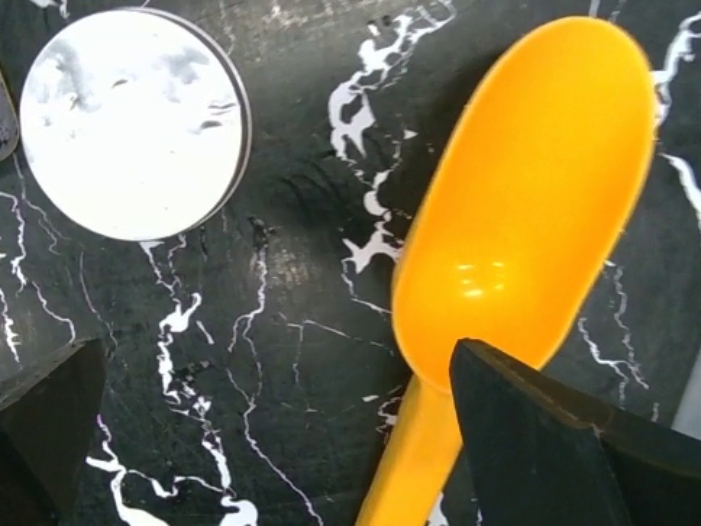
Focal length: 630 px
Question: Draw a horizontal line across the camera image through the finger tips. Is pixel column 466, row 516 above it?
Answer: no

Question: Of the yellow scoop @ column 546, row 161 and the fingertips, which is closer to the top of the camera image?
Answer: the yellow scoop @ column 546, row 161

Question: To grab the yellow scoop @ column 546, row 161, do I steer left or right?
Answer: right

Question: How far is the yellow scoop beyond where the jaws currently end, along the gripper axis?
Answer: 6.5cm

